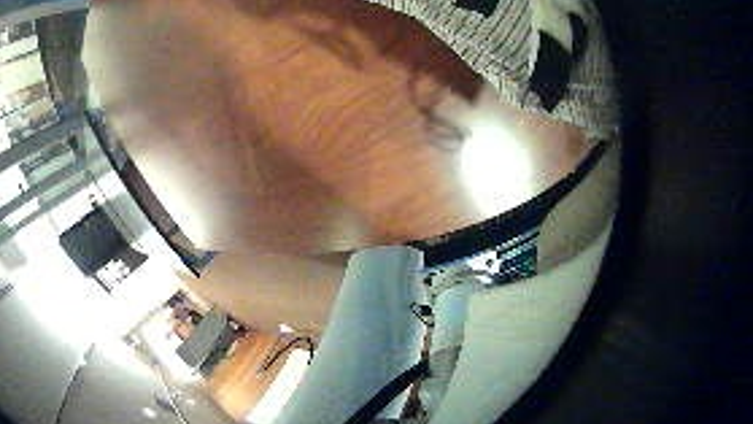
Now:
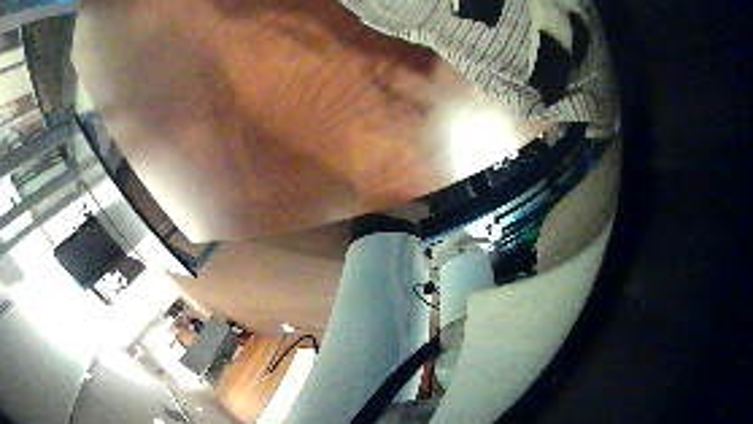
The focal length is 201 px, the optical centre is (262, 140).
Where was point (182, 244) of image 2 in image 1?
[183, 242]
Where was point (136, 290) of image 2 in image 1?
[137, 279]
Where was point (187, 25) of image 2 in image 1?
[198, 23]
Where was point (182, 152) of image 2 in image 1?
[188, 152]
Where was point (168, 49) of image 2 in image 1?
[178, 47]
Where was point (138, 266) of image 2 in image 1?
[141, 256]
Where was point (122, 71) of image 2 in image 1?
[132, 67]
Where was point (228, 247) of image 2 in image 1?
[230, 245]
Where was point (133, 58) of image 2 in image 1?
[143, 54]
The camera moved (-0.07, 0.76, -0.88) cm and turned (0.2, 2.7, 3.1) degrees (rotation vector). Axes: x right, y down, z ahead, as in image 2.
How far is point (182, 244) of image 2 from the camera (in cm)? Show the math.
In image 1: (183, 242)
Lens distortion: too large to triangulate
Depth ≈ 234.5 cm
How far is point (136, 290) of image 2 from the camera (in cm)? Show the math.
In image 1: (137, 279)
Lens distortion: too large to triangulate
Depth ≈ 435.7 cm
